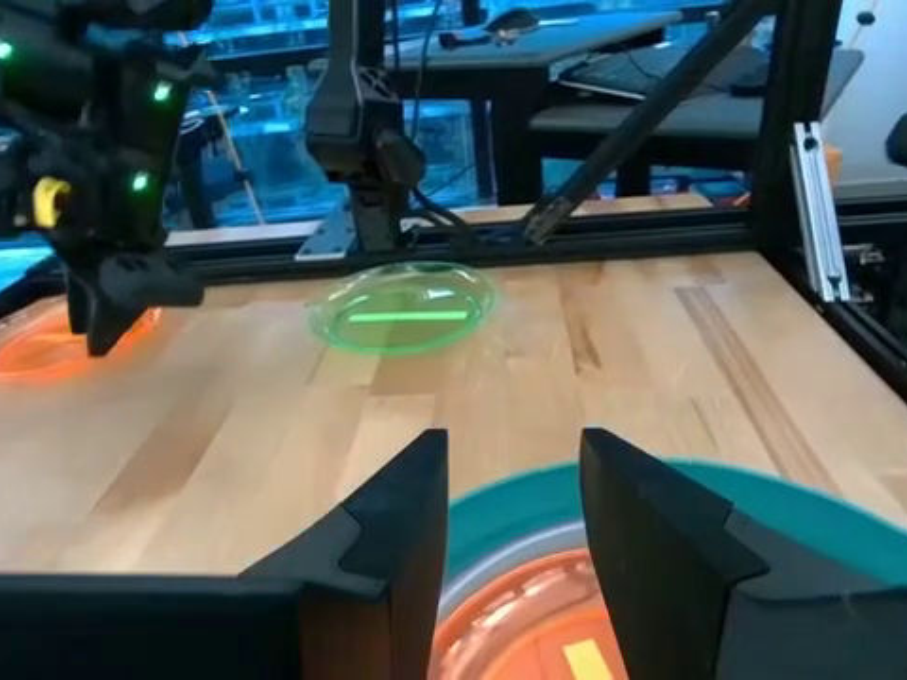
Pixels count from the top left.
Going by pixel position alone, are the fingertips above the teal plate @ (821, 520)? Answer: Yes
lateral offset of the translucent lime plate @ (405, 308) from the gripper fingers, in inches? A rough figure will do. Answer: Left 2 in
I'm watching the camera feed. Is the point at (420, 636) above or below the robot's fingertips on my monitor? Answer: Below
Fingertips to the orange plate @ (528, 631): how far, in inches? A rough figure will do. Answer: 6 in
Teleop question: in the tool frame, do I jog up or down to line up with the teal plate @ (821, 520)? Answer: Down
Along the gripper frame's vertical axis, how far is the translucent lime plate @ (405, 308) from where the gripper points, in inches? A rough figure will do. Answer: Down 4 in
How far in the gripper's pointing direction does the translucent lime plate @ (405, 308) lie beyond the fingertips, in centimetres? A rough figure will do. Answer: 40 cm
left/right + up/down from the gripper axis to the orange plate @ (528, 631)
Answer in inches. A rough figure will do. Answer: Right 1 in and down 5 in
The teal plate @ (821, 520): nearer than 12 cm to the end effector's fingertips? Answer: No
